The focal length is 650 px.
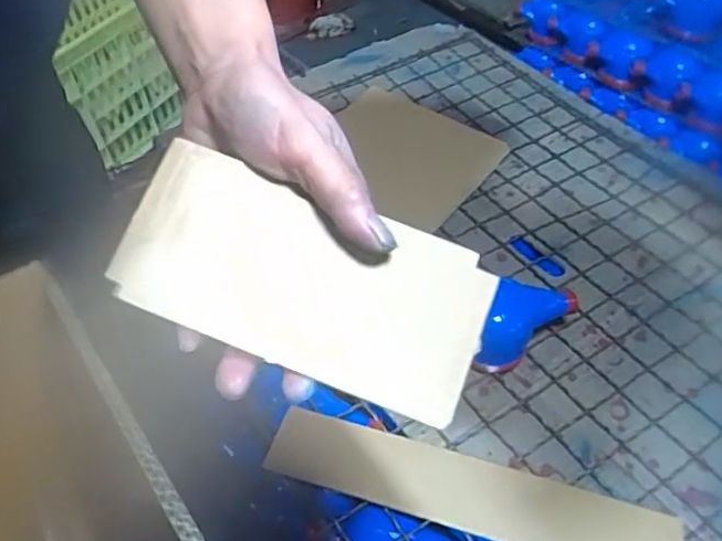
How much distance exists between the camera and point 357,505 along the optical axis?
1.958 feet

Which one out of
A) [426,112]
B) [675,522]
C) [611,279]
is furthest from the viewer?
[426,112]

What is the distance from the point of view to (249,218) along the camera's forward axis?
28.8 cm

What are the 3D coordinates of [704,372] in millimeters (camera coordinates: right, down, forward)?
(358, 107, 680)

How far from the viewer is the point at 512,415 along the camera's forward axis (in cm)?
66.3

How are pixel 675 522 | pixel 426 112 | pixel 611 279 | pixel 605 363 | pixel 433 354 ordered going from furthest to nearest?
pixel 426 112, pixel 611 279, pixel 605 363, pixel 675 522, pixel 433 354

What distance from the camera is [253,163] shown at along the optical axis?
292 millimetres

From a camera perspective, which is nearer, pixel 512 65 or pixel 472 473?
pixel 472 473

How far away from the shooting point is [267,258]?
0.929ft

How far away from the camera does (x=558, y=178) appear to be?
0.89 metres

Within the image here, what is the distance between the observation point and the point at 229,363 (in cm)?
27.8

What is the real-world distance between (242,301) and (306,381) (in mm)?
43

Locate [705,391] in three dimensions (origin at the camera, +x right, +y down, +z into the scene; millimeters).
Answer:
(352, 123, 666)

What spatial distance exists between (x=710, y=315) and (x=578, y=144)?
0.33 meters

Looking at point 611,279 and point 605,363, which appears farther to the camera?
point 611,279

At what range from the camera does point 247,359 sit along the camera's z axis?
279mm

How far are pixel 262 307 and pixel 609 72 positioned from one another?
0.92 meters

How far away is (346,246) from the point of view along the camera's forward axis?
0.928 ft

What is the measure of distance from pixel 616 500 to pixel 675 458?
0.266ft

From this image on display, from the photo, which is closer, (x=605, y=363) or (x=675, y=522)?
(x=675, y=522)

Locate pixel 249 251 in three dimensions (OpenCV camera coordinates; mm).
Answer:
(-49, -8, 283)

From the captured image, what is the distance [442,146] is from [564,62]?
1.067 feet

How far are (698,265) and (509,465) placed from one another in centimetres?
36.7
